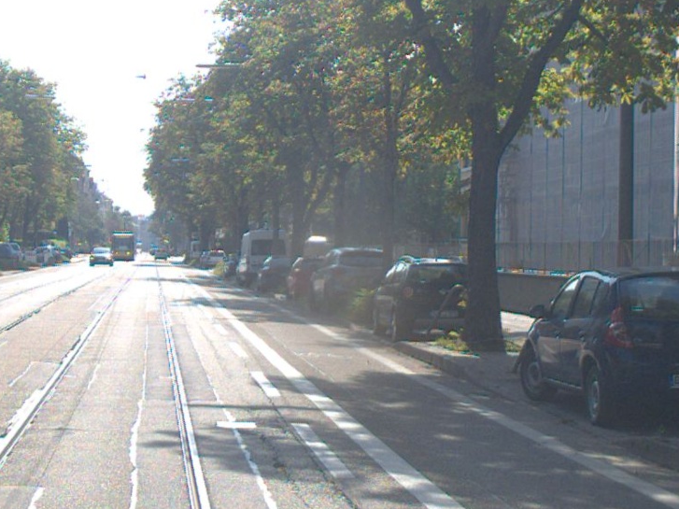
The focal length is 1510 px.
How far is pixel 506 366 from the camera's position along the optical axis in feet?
70.3

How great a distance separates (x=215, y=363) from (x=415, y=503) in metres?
11.4

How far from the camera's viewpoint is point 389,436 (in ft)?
43.4

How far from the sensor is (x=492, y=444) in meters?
13.3

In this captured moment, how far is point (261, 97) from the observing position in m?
51.6

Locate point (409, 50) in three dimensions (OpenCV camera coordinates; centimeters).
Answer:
(121, -341, 2679)

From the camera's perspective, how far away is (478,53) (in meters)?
24.0

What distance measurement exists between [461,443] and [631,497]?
2.87 meters

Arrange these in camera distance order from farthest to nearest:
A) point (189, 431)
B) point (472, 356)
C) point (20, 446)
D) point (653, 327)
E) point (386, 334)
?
point (386, 334)
point (472, 356)
point (653, 327)
point (189, 431)
point (20, 446)

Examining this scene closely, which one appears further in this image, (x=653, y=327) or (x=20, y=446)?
(x=653, y=327)

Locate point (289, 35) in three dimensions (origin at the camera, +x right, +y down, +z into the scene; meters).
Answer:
(-1.40, -5.91, 42.77)

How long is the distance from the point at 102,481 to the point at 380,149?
2622 centimetres

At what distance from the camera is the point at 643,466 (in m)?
12.3

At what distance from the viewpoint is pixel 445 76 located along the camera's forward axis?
25.1 metres

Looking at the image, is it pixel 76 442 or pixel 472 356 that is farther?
pixel 472 356

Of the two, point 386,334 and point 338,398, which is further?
point 386,334

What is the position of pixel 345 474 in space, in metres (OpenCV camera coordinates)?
(0.03, 1.48, 10.73)

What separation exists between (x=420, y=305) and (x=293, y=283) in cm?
2083

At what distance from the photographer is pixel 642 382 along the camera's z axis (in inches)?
592

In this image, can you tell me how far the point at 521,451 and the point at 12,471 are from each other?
4.65m

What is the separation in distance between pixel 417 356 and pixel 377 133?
410 inches

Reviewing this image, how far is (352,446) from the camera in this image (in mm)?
12329

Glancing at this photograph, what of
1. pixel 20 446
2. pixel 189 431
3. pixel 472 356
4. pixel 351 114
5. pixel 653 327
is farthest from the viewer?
pixel 351 114
